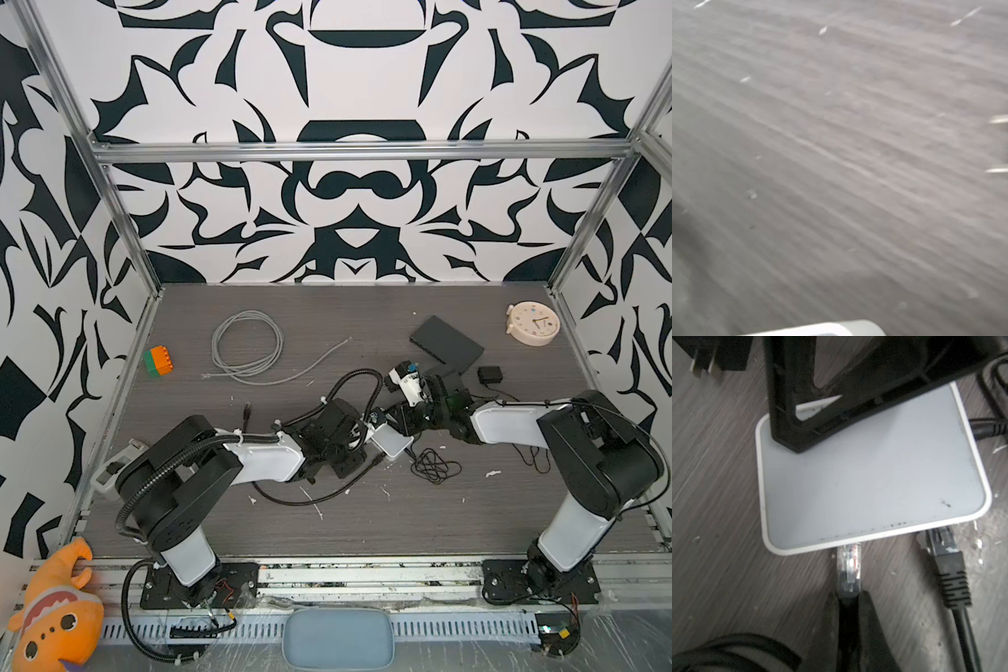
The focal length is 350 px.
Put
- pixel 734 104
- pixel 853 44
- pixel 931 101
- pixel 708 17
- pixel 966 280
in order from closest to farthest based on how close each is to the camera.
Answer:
pixel 966 280 < pixel 931 101 < pixel 853 44 < pixel 734 104 < pixel 708 17

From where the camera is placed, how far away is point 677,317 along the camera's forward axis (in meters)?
0.15

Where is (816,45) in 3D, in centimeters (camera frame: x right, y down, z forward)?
(-0.9, -4.7, 15.6)

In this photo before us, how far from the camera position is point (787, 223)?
136 millimetres

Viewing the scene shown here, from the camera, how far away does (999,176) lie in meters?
0.10

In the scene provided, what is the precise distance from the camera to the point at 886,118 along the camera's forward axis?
0.13 metres

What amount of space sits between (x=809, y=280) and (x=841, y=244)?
17 millimetres

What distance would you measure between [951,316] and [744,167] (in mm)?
102

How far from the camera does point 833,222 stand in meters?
0.13

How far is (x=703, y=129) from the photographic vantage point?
177 mm

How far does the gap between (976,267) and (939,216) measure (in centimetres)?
1.8

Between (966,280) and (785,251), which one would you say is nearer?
(966,280)

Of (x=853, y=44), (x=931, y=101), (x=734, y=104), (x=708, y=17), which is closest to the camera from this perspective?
(x=931, y=101)

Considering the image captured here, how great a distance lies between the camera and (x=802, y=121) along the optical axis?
0.484 feet

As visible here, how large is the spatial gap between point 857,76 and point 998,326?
0.10 metres

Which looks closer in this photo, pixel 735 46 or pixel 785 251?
pixel 785 251

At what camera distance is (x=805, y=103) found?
0.490 feet

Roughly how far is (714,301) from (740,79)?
9.5 centimetres

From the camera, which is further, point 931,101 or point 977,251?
point 931,101

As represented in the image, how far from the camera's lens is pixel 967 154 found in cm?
11.1

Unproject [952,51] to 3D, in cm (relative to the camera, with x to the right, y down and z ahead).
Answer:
(3.8, -3.6, 12.4)

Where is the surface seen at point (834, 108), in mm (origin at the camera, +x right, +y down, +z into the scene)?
(-2, -21, 142)

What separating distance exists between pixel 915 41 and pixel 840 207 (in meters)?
0.06
